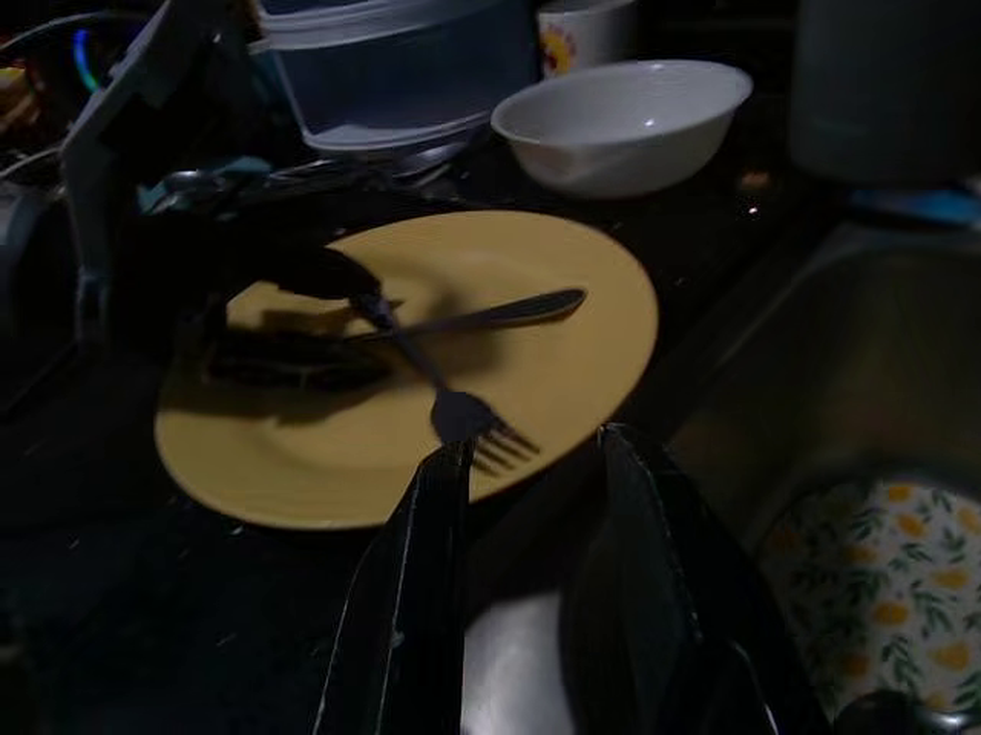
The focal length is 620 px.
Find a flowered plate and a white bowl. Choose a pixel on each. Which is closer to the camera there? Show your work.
Flowered plate: at (869, 567), depth ≈ 38.7 cm
White bowl: at (577, 152), depth ≈ 34.1 cm
Compare the depths: 34.1 < 38.7
Answer: white bowl
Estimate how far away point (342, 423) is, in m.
0.254
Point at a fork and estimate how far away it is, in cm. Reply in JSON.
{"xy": [462, 417], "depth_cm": 23.4}
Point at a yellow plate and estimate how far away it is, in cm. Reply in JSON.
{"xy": [273, 458], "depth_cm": 24.0}
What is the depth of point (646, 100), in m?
0.425
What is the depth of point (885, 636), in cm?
35.8
